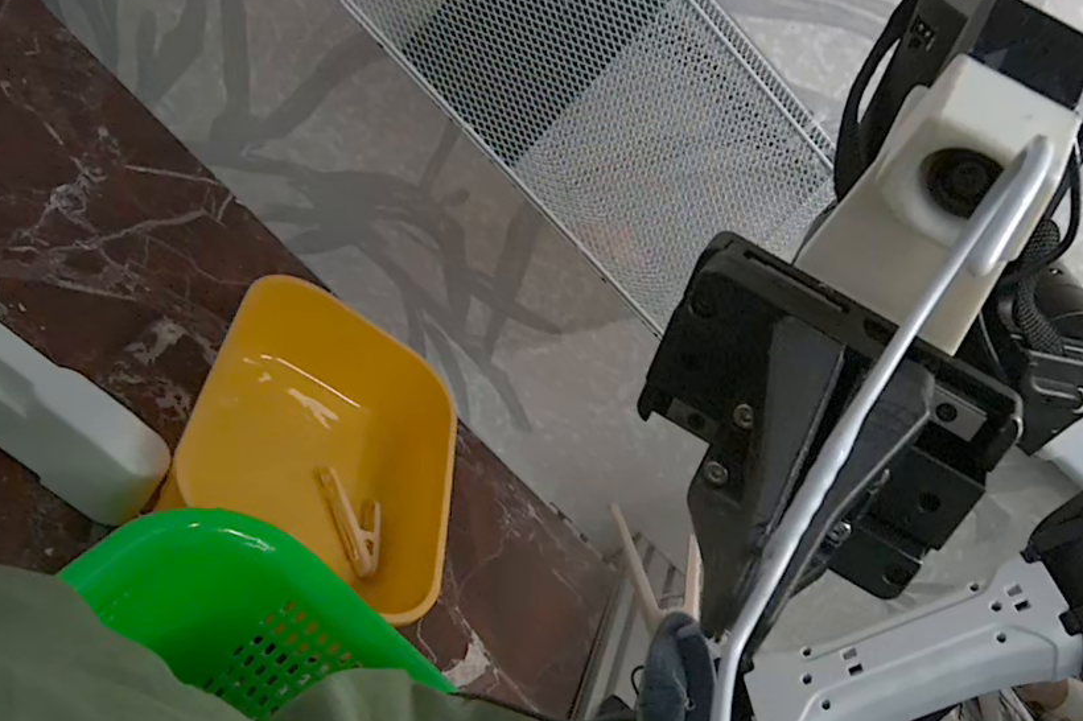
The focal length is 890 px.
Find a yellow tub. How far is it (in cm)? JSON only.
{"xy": [312, 396], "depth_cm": 65.2}
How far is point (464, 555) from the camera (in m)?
0.680
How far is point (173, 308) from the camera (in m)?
0.613
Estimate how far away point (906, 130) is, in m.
0.197
